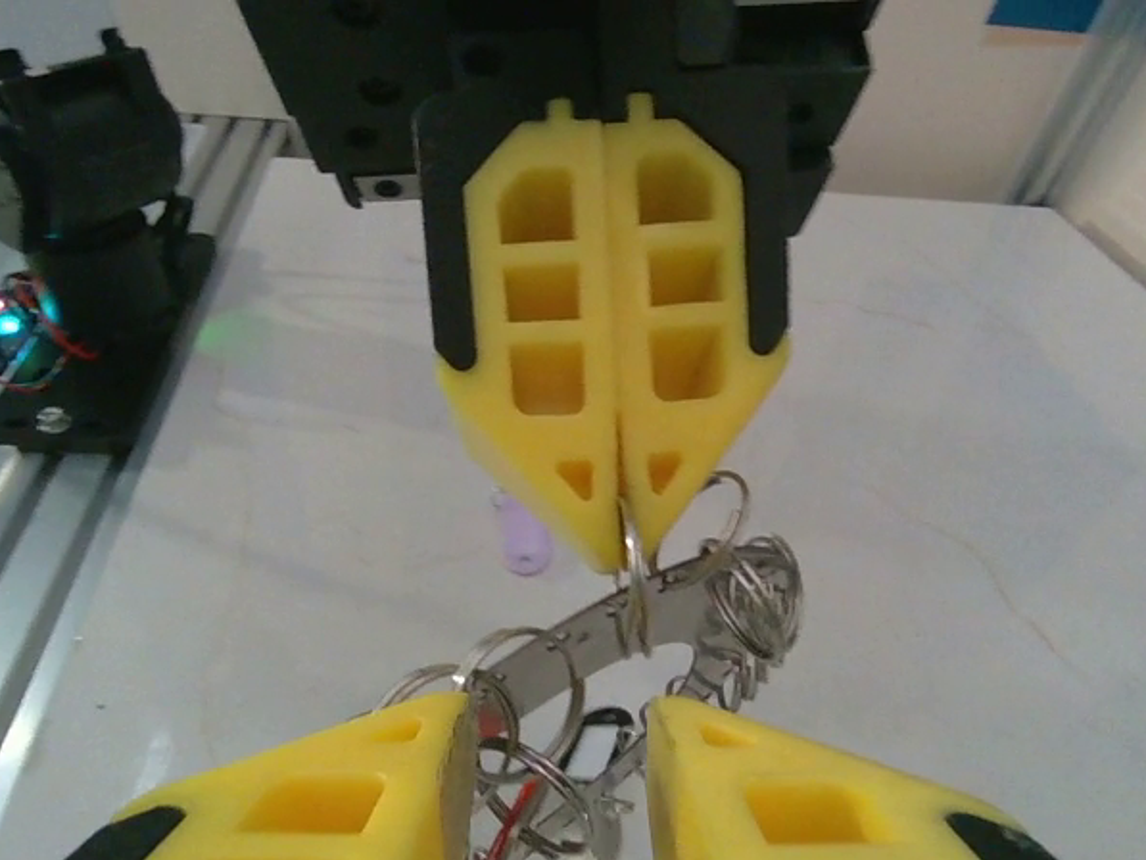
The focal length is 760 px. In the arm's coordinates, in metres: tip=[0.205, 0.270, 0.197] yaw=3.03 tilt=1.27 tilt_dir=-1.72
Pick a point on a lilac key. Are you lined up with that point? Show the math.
Lilac key: pixel (519, 540)
Going straight down, the gripper lands: below the image
Offset right in the image ≈ 0.005 m
Offset up in the image ≈ 0.182 m
Image right, in the arm's axes = (cos(yaw), sin(yaw)) = (cos(3.03), sin(3.03)) = (-0.994, 0.111)
Image up, in the arm's axes = (-sin(yaw), cos(yaw)) = (-0.111, -0.994)
Move = offset right × image right + offset up × image up = 0.005 × (-0.994, 0.111) + 0.182 × (-0.111, -0.994) = (-0.025, -0.180) m
Target = tip + move = (0.205, 0.270) + (-0.025, -0.180) = (0.180, 0.090) m
Distance to move = √((-0.025)² + (-0.180)²) = 0.182 m
Lined up (within 0.02 m)? 0.182 ≥ 0.02, so no
